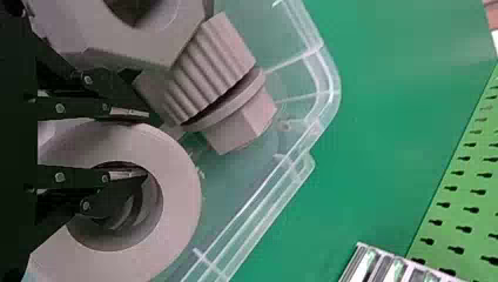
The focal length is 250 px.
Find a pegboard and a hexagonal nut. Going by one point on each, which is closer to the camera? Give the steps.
Pegboard: at (455, 243), depth ~ 49.5 cm
Hexagonal nut: at (235, 132), depth ~ 23.4 cm
Compare the depths: 23.4 < 49.5
Closer: hexagonal nut
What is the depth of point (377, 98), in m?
0.489
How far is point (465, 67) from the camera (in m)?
0.695
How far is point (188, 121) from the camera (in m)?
0.226
